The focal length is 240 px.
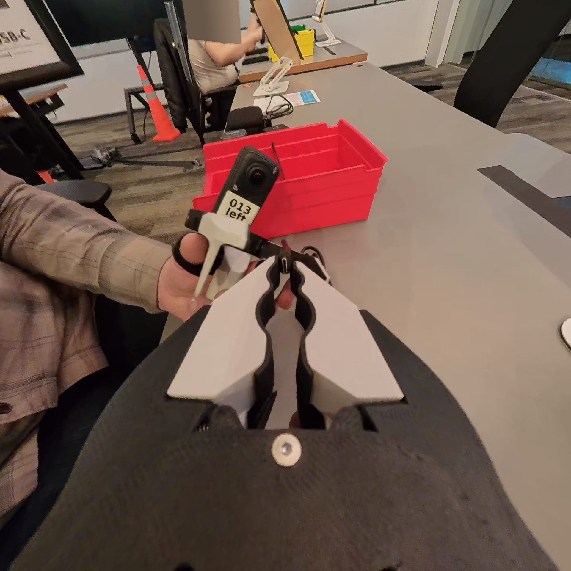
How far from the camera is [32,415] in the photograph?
244 mm

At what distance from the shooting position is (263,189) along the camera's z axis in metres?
0.257

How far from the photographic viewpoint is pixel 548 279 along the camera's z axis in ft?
0.978

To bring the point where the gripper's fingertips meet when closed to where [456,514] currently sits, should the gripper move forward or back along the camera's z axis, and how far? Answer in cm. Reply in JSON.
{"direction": "back", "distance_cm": 11.1}

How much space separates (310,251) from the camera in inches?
15.26

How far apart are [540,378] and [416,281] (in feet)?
0.487

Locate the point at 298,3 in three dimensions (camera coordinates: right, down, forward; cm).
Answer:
(18.3, -400.5, 339.8)

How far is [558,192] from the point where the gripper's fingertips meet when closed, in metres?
0.546

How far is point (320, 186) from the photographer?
1.141 ft

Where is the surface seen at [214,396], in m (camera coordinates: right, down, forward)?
(-0.019, 0.029, 0.063)

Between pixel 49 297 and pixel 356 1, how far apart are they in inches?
212.01

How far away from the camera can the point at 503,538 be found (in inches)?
1.61

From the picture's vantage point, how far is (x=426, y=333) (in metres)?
0.272

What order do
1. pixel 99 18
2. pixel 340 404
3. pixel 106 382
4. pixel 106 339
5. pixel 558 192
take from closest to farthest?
pixel 340 404 → pixel 106 382 → pixel 106 339 → pixel 558 192 → pixel 99 18

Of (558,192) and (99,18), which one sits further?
(99,18)

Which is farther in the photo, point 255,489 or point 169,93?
point 169,93

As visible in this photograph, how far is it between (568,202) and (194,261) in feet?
1.888

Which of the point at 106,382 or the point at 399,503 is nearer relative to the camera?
the point at 399,503

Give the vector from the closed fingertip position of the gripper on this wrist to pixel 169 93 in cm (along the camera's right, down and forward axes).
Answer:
(-83.3, -135.8, 156.1)

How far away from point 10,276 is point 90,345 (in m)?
0.119

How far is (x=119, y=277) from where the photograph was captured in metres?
0.278

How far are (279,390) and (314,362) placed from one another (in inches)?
7.81

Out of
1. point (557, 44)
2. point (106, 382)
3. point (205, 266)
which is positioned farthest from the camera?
point (557, 44)

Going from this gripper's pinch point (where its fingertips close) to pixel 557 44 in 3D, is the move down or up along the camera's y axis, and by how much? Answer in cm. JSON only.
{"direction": "up", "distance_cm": 331.3}

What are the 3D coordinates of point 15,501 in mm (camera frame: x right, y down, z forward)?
(-255, 204, 227)

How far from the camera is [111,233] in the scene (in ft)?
0.979

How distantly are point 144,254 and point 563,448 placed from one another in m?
0.433
